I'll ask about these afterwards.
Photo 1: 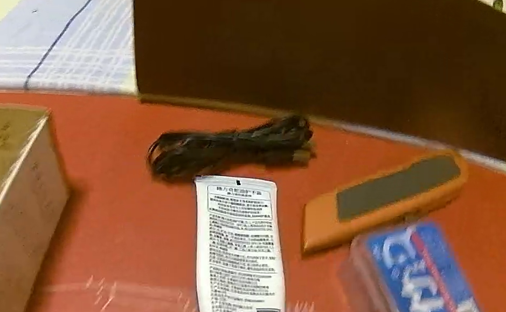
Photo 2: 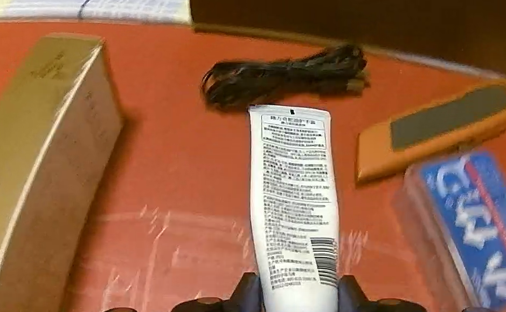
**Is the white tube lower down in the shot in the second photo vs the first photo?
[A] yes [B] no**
B

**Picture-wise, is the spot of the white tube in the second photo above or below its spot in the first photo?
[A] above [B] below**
A

